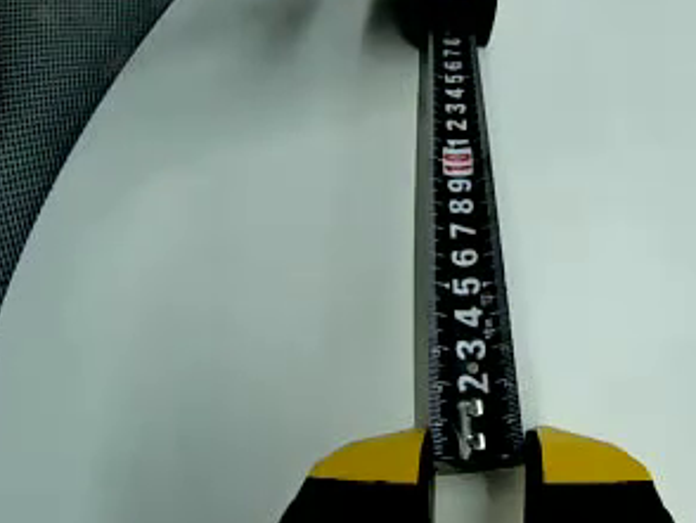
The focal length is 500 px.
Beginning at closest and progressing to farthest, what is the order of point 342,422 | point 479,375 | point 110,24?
point 479,375, point 342,422, point 110,24

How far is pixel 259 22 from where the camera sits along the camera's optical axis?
0.911ft

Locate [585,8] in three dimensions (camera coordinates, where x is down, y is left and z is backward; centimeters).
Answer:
(-14.4, -13.1, -23.5)

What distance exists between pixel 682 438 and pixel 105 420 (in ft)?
0.612

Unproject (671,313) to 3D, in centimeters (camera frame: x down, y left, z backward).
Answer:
(2.1, -10.3, -13.9)

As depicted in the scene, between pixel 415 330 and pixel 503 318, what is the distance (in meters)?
0.032

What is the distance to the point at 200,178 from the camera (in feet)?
0.689

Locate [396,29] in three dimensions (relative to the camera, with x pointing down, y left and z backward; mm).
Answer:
(-123, -22, -247)

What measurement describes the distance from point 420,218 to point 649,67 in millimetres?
147

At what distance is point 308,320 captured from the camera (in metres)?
0.165

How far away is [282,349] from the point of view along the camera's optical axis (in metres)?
0.162

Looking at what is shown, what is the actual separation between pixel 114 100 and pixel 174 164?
0.085m

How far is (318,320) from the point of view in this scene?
0.541 feet

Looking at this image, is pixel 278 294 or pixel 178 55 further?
pixel 178 55

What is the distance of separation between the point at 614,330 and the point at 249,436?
0.389 ft

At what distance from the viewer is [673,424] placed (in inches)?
4.79

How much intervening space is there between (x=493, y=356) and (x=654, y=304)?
6.4cm

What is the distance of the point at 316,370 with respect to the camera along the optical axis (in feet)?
0.510

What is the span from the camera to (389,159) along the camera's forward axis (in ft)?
0.642

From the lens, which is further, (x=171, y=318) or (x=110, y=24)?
(x=110, y=24)

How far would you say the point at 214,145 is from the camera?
0.722 feet

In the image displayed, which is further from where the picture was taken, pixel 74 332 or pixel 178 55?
pixel 178 55

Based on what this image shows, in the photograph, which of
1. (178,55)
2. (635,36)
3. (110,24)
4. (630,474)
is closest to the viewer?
(630,474)
